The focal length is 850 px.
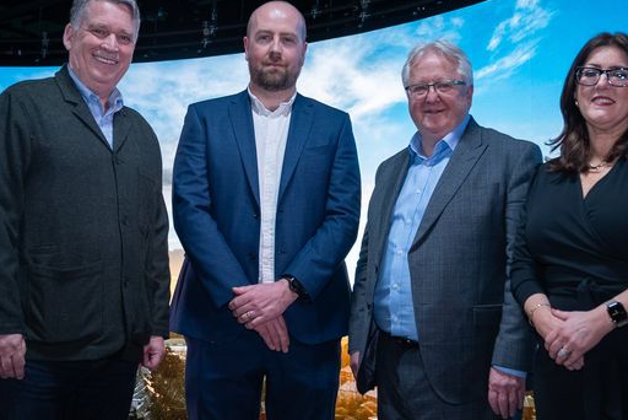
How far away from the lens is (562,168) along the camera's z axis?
2072 millimetres

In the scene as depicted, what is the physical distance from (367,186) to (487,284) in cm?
433

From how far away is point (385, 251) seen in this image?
2.33m

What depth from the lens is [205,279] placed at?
2.28 meters

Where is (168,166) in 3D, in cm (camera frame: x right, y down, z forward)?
(-128, -39, 754)

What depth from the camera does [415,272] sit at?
2.21 m

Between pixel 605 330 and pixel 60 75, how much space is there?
1536 millimetres

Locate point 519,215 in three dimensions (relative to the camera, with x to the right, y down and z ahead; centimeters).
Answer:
(53, 1, 217)

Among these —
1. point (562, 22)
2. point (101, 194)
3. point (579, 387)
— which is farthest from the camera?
point (562, 22)

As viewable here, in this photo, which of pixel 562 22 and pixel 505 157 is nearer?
pixel 505 157

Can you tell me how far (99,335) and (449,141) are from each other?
106cm

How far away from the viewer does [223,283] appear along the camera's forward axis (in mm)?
2243

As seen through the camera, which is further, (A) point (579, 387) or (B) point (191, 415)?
(B) point (191, 415)

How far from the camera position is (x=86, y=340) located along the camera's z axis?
214 centimetres

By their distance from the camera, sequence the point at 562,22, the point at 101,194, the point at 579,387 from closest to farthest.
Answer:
the point at 579,387 → the point at 101,194 → the point at 562,22

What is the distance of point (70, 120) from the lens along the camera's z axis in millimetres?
2236

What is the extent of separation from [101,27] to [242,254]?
72 cm

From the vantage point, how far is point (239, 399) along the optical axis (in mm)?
2302

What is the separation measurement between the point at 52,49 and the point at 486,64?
3.62 metres

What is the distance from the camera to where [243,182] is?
2.39 m

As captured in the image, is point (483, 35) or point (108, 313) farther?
point (483, 35)

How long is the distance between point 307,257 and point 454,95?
60 centimetres

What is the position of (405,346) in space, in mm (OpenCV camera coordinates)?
(238, 354, 2215)
